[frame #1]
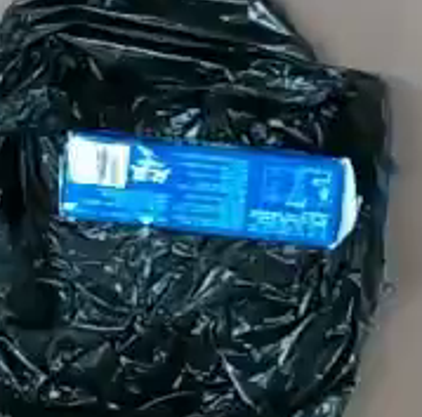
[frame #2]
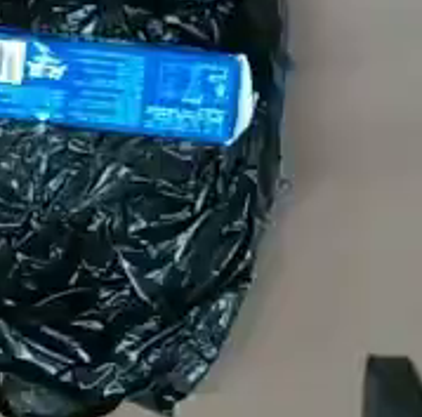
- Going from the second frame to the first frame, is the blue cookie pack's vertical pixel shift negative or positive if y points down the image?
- positive
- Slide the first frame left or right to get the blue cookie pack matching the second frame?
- left
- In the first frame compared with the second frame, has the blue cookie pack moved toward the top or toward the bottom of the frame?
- toward the bottom
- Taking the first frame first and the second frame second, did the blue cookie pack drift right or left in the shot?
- left
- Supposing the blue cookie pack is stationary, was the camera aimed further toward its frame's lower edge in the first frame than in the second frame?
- no
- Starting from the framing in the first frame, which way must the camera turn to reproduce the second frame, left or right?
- right
